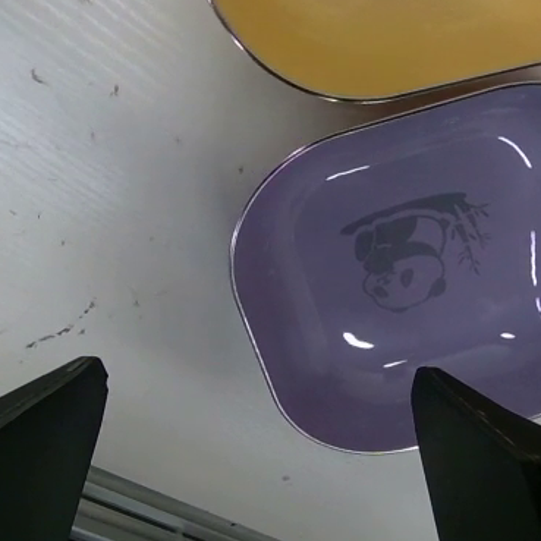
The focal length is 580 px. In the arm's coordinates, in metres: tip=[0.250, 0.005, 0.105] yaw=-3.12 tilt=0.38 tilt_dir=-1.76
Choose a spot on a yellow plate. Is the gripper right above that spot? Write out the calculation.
Yellow plate: pixel (358, 25)
Going straight down, the gripper lands at: (247, 267)
Gap right in the picture: about 0.037 m
Gap up in the picture: about 0.077 m
Picture right, in the arm's axes = (cos(yaw), sin(yaw)) = (cos(-3.12), sin(-3.12)) = (-1.000, -0.022)
Picture up, in the arm's axes = (-sin(yaw), cos(yaw)) = (0.022, -1.000)
Move = gap right * picture right + gap up * picture up = 0.037 * (-1.000, -0.022) + 0.077 * (0.022, -1.000) = (-0.035, -0.078) m
Target = tip + move = (0.250, 0.005) + (-0.035, -0.078) = (0.215, -0.073) m
Length of the move = sqrt((-0.035)^2 + (-0.078)^2) = 0.085 m
Lined up (within 0.02 m)? 0.085 >= 0.02, so no
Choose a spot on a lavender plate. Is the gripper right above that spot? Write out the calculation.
Lavender plate: pixel (459, 236)
Going straight down, the gripper lands at: (247, 267)
Gap right in the picture: about 0.086 m
Gap up in the picture: about -0.001 m
Picture right, in the arm's axes = (cos(yaw), sin(yaw)) = (cos(-3.12), sin(-3.12)) = (-1.000, -0.022)
Picture up, in the arm's axes = (-sin(yaw), cos(yaw)) = (0.022, -1.000)
Move = gap right * picture right + gap up * picture up = 0.086 * (-1.000, -0.022) + (-0.001) * (0.022, -1.000) = (-0.086, -0.001) m
Target = tip + move = (0.250, 0.005) + (-0.086, -0.001) = (0.164, 0.004) m
Length of the move = sqrt((-0.086)^2 + (-0.001)^2) = 0.086 m
Lined up (within 0.02 m)? 0.086 >= 0.02, so no
